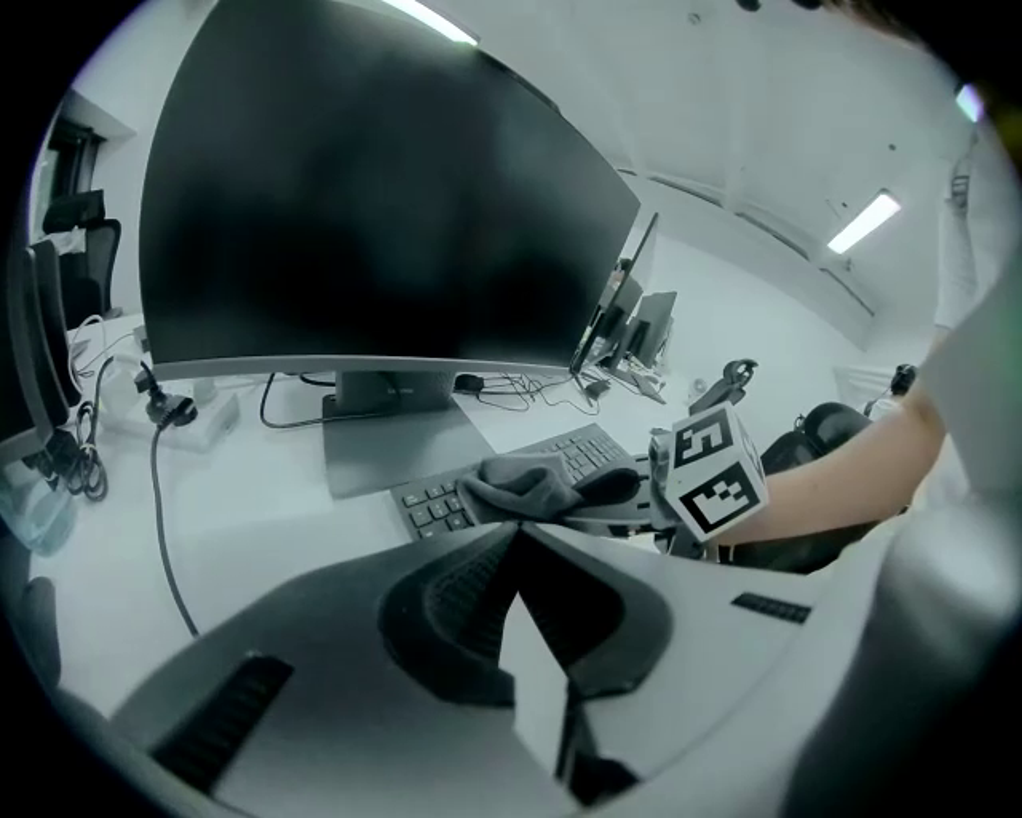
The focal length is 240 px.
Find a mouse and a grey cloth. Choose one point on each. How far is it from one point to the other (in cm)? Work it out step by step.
Mouse: pixel (615, 481), depth ≈ 25.2 cm
Grey cloth: pixel (513, 486), depth ≈ 25.1 cm
Gap in the image plane ≈ 11.4 cm
Depth gap = 25.2 − 25.1 = 0.1 cm
Total distance = √(gap in the image plane² + depth gap²) = √(11.4² + 0.1²) = 11.4 cm
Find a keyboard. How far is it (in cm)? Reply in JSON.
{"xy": [431, 507], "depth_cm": 22.0}
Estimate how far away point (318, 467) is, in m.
0.221
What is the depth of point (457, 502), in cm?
23.6
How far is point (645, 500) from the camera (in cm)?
19.9
